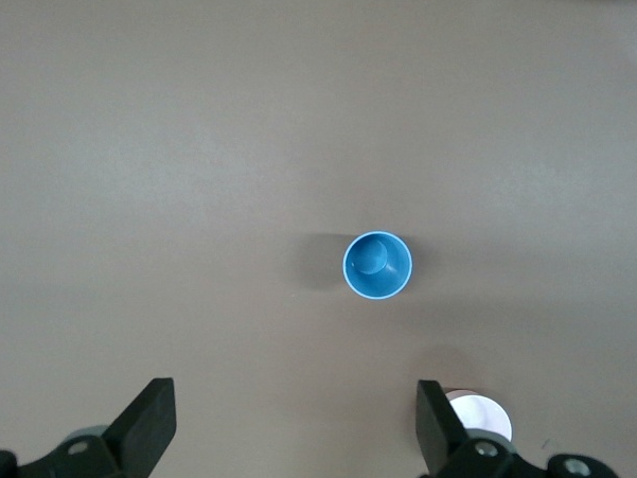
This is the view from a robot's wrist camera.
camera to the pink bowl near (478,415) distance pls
The depth is 59.9 cm.

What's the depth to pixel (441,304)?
That's 60.9 cm.

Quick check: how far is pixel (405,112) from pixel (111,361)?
I'd say 57.1 cm.

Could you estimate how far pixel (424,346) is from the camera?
Close to 61.3 cm.

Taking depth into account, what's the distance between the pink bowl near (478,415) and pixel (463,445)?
Somewhere around 57.0 cm.

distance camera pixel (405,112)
It's roughly 59.0 cm from the lens.

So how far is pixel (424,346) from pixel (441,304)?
Looks like 6.8 cm.

